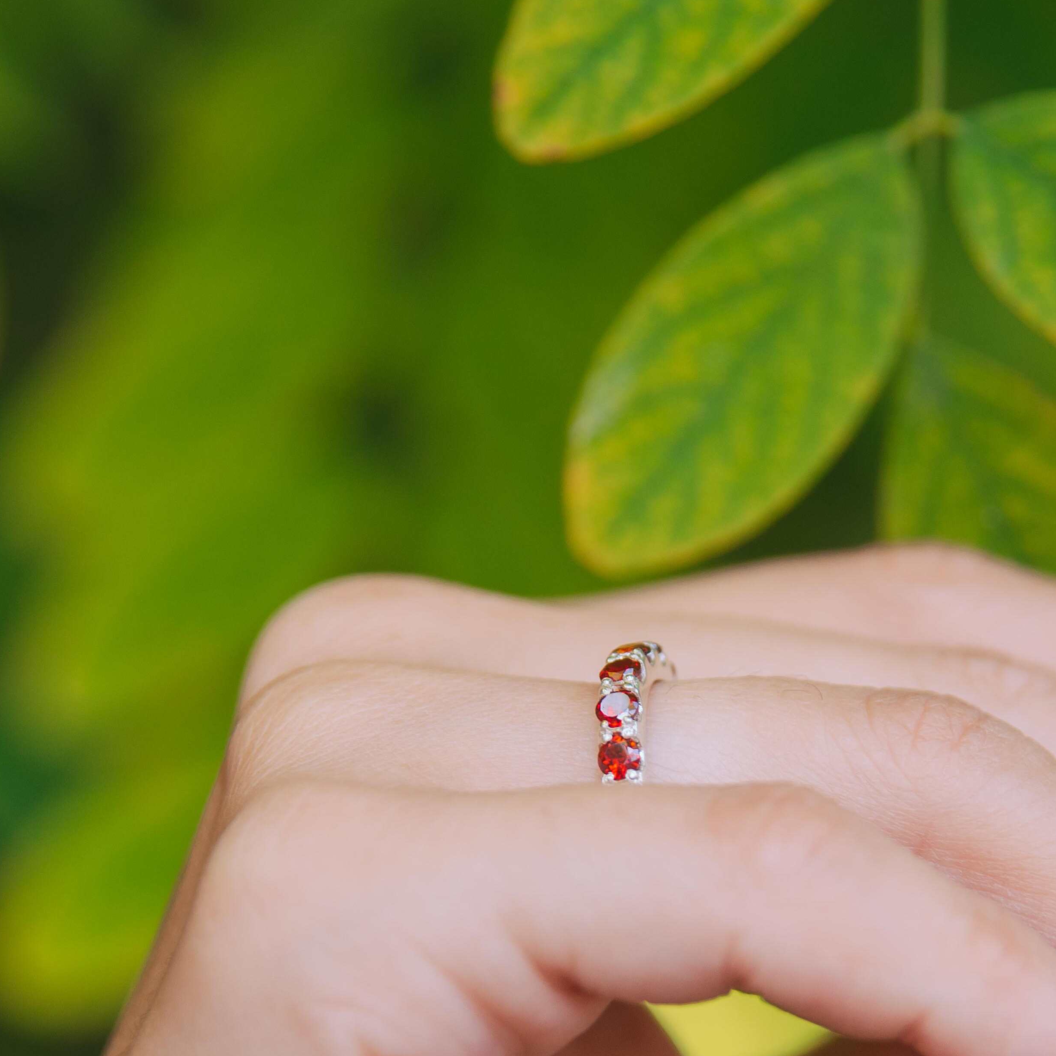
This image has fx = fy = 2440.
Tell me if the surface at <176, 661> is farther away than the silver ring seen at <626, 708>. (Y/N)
Y
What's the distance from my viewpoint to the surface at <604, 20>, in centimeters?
18.4 centimeters
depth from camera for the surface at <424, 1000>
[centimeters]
17.1 centimeters
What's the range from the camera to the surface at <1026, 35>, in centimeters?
24.7 centimeters
